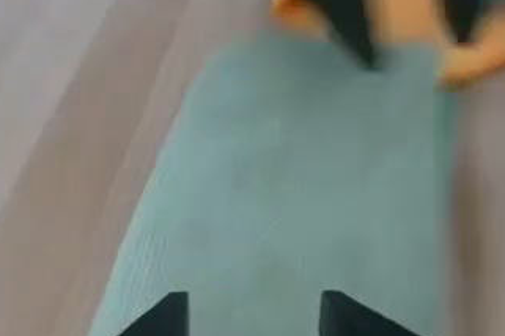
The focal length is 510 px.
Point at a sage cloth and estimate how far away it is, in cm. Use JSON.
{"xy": [285, 241], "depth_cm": 19.3}
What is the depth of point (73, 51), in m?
0.286
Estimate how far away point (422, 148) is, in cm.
21.0
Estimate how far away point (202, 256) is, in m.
0.193
